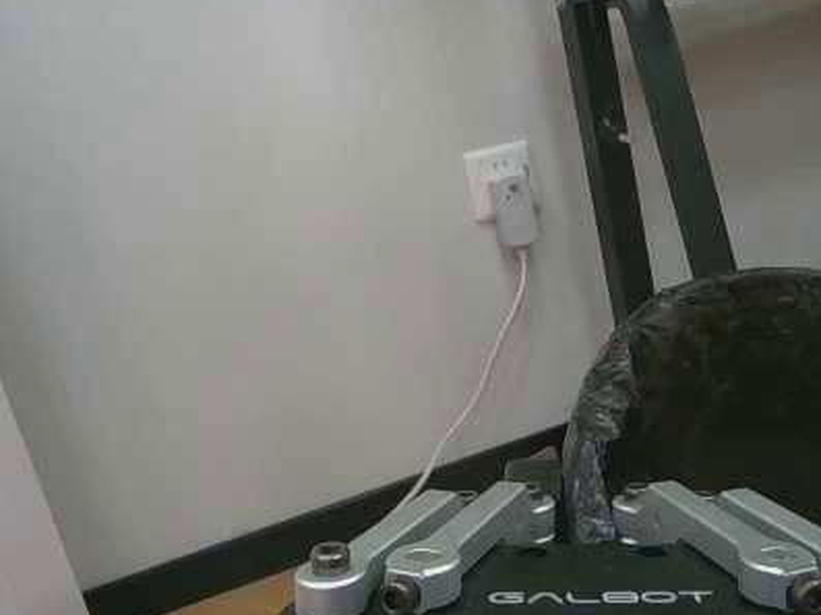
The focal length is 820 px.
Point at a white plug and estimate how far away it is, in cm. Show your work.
Pixel: (513, 197)
Edges: (507, 177), (522, 248)
Size in pixels = √((522 - 507)² + (248 - 177)²) = 73 px
True size ≈ 8.7 cm
Distance from the camera = focal length · true size / size in pixels = 820 · 8.7 / 73 = 97.7 cm
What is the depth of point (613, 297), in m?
0.950
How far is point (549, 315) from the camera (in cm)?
105.4
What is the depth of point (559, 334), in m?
1.065
